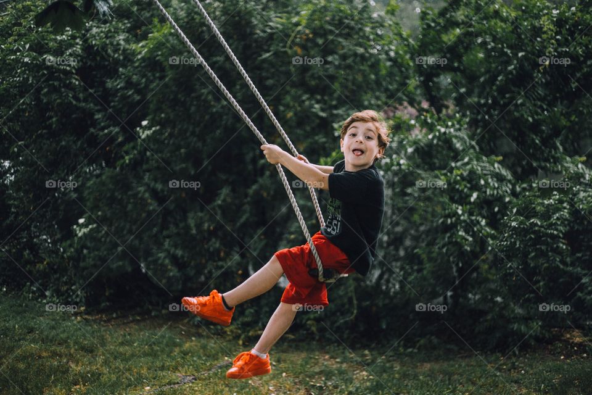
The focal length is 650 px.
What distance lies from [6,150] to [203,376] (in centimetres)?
394

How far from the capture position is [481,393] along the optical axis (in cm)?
592

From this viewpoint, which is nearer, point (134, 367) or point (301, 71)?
point (134, 367)

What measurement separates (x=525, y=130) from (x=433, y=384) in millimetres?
3232

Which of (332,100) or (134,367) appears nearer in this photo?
(134,367)

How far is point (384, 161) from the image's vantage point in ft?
23.6

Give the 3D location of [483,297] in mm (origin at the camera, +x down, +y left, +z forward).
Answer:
(1089, -2053, 7090)

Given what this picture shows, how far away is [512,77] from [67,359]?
573 cm

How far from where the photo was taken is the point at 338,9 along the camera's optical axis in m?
7.98

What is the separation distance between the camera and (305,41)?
7.97 meters

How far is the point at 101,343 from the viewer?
6691mm

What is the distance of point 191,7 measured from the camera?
25.7 feet

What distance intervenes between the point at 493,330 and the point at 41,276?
210 inches

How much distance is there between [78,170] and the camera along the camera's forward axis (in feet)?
26.8

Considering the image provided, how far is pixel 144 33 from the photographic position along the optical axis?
8445mm

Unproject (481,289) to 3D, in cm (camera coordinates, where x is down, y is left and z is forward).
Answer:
(100, -203, 711)

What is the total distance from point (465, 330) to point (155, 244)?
12.6 ft

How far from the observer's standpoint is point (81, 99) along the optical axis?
822 centimetres

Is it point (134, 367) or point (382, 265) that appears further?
point (382, 265)

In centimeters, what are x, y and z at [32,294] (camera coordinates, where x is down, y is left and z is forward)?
(115, 313, 770)

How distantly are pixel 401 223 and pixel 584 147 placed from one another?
305 centimetres
